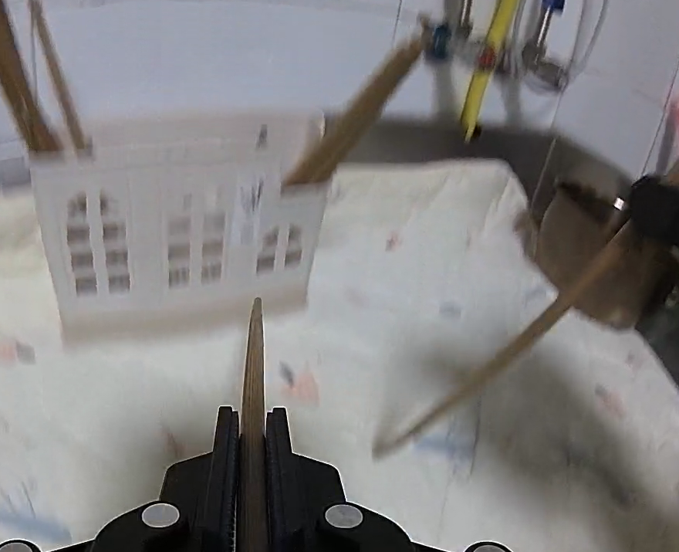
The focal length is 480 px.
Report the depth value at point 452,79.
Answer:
About 47.5 cm.
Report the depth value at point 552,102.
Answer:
About 58.0 cm.
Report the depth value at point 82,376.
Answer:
About 25.9 cm.
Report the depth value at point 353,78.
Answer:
About 41.7 cm.
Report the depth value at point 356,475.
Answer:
About 24.9 cm.
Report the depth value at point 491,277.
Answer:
About 45.1 cm.
